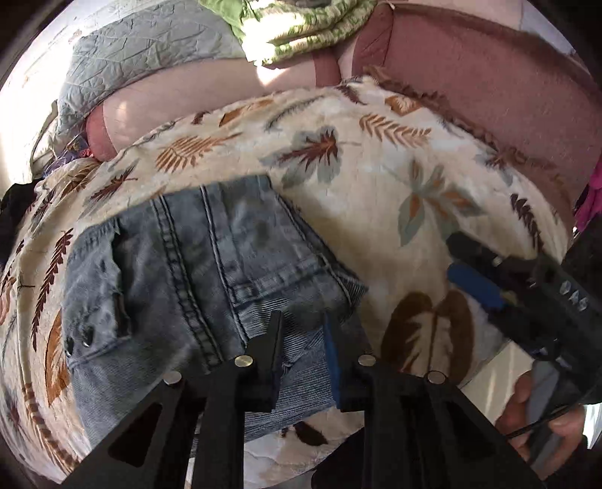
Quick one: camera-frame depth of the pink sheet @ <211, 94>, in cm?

Around 46.9 cm

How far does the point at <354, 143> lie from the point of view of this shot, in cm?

Around 31.5 cm

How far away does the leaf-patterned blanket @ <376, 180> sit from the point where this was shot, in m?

Around 0.259 m

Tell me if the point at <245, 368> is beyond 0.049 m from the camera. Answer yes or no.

Yes

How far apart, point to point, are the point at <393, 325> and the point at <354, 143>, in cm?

Around 27.4 cm

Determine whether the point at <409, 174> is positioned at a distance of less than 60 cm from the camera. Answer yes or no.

Yes

